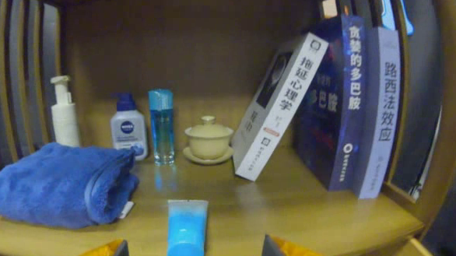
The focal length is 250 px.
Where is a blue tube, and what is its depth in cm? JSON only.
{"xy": [187, 233], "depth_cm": 19.7}
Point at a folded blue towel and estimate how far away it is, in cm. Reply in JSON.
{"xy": [59, 184], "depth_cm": 23.2}
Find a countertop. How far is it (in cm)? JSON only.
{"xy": [285, 214], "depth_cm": 27.0}
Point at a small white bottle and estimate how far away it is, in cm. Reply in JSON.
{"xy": [128, 127], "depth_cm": 42.4}
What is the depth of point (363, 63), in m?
0.252
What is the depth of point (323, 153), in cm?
33.9
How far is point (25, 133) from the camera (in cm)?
32.9
